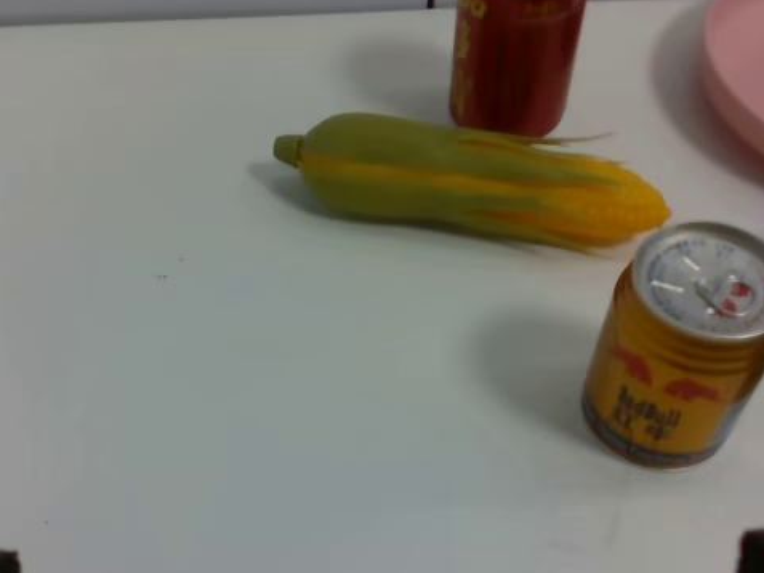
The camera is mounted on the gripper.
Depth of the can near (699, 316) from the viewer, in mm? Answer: 348 millimeters.
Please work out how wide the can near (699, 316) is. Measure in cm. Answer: 6.0 centimeters.
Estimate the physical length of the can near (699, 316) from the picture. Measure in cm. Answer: 10.2 centimeters.
